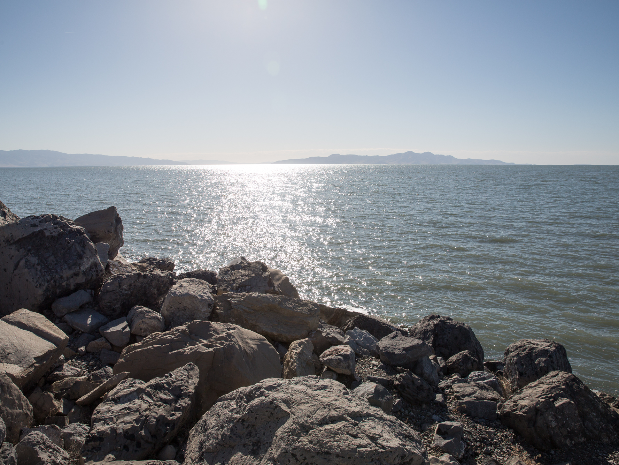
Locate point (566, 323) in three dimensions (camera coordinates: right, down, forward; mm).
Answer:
(7273, 2592, 10597)

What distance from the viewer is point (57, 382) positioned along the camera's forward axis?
4.45 metres

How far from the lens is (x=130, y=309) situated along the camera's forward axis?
6.47m

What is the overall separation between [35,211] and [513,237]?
36061 millimetres

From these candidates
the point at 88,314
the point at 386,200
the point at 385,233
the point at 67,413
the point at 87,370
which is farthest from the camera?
the point at 386,200

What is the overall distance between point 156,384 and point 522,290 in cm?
1276

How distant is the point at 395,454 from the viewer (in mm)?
2648

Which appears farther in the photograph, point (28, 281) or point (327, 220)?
point (327, 220)

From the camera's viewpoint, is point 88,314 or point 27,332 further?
point 88,314

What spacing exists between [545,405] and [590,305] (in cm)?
932

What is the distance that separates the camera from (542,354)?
20.8 ft

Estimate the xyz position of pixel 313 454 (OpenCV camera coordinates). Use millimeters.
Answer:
(27, 1527, 2528)

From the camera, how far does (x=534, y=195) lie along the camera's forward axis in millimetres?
45193

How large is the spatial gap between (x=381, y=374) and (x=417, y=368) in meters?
0.66

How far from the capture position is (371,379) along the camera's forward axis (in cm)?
535

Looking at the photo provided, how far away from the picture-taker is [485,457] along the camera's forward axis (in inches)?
168

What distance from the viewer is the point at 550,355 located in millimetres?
6305

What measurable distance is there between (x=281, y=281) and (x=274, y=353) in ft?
11.7

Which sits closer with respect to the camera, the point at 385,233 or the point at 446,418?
the point at 446,418

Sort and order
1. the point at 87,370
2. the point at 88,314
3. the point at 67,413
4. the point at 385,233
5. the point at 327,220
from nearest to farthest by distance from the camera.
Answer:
the point at 67,413
the point at 87,370
the point at 88,314
the point at 385,233
the point at 327,220

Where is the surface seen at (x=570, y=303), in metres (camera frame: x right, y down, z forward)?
(8.27, 2.26, 11.86)

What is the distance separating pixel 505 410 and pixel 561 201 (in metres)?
40.8

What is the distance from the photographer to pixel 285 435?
2.69 metres
